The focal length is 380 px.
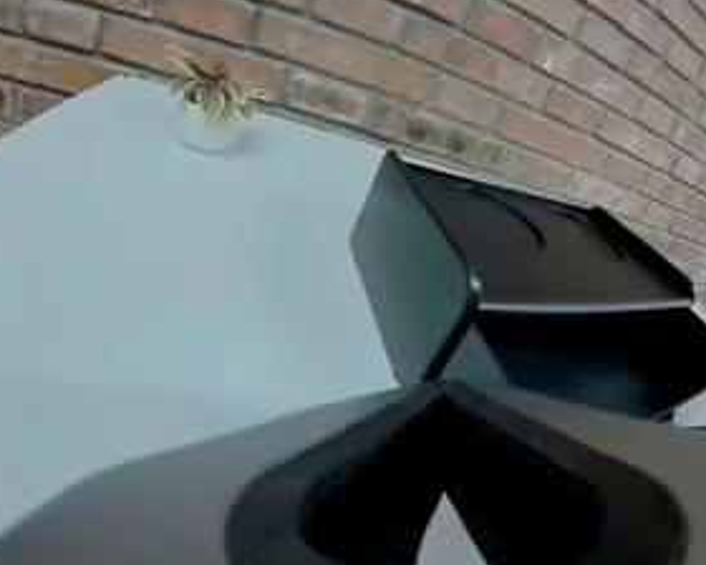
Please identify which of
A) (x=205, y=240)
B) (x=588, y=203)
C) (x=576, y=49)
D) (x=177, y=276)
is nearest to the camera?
(x=177, y=276)

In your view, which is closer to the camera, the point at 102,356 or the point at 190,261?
the point at 102,356

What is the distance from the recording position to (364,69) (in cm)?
42.1

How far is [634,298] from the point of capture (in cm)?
20.7

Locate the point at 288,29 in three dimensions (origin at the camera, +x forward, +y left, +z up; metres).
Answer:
(0.383, 0.087, 0.289)

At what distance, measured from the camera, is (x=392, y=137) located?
1.588ft

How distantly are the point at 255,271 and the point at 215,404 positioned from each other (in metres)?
0.09

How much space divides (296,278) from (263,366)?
0.225ft

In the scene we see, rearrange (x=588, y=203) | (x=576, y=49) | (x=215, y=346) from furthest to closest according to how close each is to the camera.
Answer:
(x=588, y=203)
(x=576, y=49)
(x=215, y=346)

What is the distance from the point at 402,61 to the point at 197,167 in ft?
0.93

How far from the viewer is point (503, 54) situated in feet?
1.35

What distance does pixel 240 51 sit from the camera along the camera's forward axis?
39.7 centimetres

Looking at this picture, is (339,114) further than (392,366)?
Yes

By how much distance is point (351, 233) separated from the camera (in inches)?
11.13

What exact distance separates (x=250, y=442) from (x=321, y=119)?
0.45m

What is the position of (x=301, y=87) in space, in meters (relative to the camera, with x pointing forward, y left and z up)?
(0.431, 0.071, 0.236)

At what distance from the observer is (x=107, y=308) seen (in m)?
0.18

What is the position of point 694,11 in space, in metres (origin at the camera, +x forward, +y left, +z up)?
(0.355, -0.554, 0.421)

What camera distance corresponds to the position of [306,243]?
275 mm

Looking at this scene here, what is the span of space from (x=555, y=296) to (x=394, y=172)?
11.9 cm

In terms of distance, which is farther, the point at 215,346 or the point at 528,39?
the point at 528,39

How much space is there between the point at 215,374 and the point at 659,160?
2.545ft

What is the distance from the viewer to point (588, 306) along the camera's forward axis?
185mm
